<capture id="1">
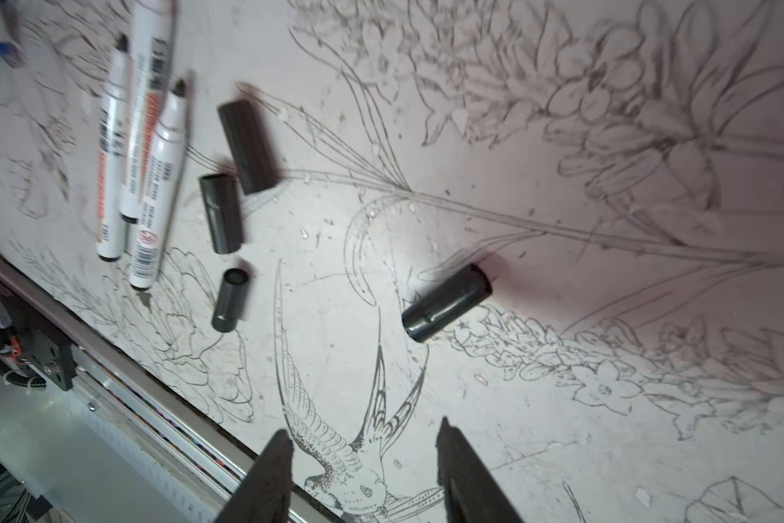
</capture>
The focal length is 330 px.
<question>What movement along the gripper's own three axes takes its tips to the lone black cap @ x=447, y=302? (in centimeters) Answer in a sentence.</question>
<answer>The fingertips need to go 3.1 cm to the right, 2.1 cm up and 3.8 cm forward.</answer>
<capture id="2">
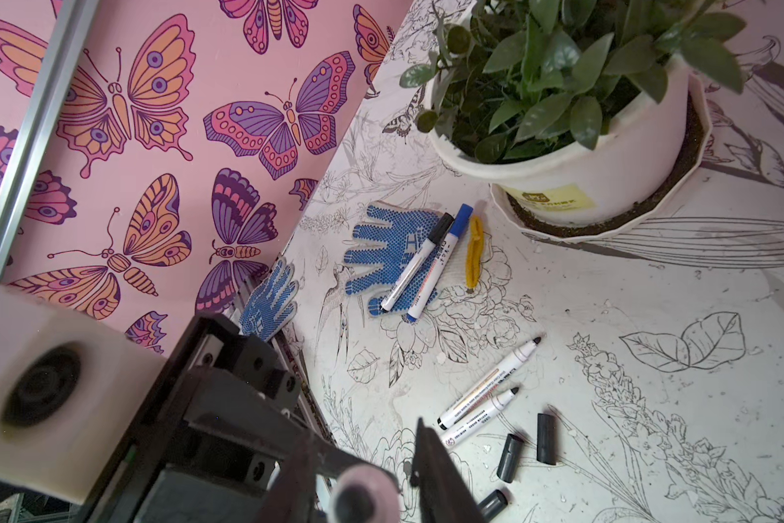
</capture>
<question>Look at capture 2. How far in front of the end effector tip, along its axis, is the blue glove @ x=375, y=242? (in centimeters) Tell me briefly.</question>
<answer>37.5 cm along the approach axis.</answer>
